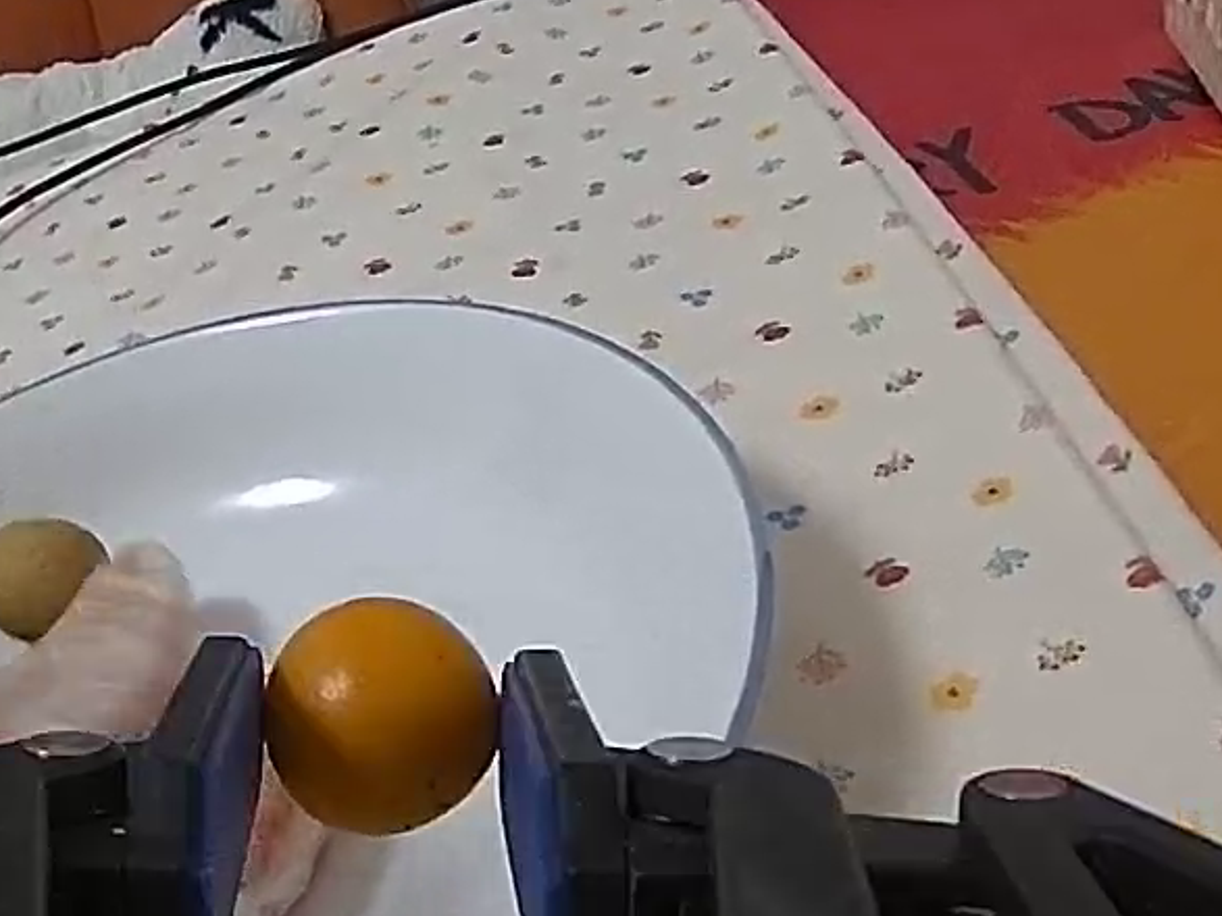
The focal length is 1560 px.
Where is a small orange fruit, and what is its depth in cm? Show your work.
Position in the image: (375, 694)
Edge pixels: (380, 598), (380, 833)
Span in pixels = 833 - 598 = 235 px
Actual span ~ 2.1 cm
Distance from the camera = focal length * actual span / span in pixels = 1560 * 2.1 / 235 = 13.9 cm
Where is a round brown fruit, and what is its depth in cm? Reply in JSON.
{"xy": [30, 563], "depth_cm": 28.7}
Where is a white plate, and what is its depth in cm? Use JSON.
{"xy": [492, 469], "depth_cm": 28.3}
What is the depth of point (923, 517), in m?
0.26
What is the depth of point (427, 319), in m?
0.30
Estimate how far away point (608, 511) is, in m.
0.26
